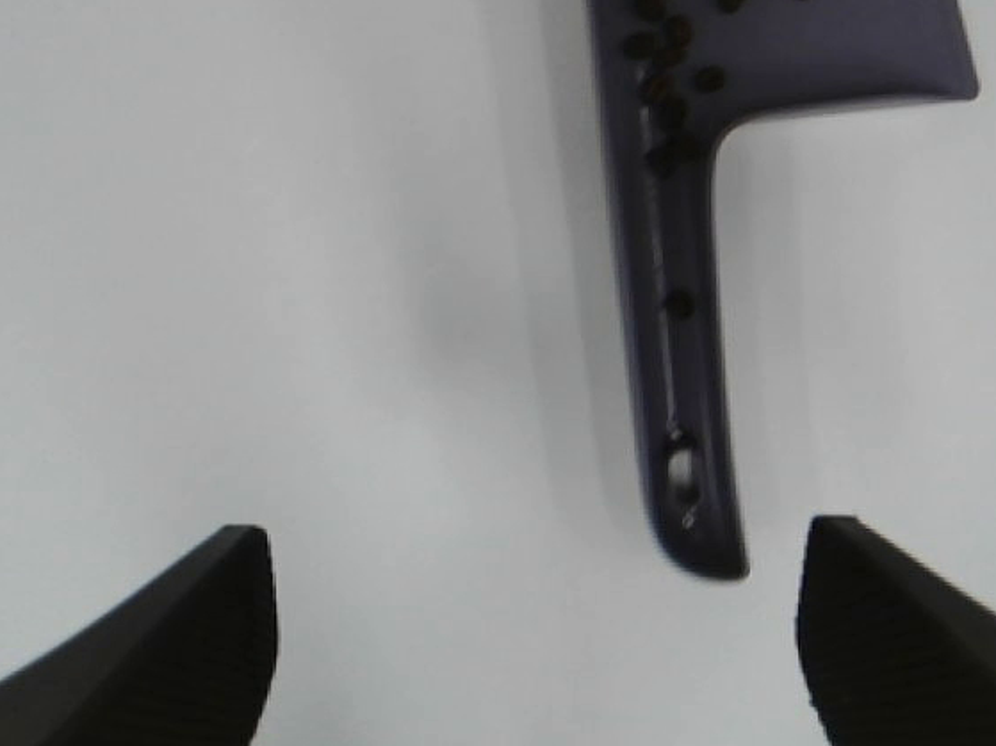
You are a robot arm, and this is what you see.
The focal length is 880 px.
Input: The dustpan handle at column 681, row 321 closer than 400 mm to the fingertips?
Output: yep
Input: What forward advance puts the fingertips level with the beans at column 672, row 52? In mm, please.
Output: approx. 182 mm
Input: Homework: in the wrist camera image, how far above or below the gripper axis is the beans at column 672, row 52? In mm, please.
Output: up: 63 mm
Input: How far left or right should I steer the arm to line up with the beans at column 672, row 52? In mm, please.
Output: right: 45 mm
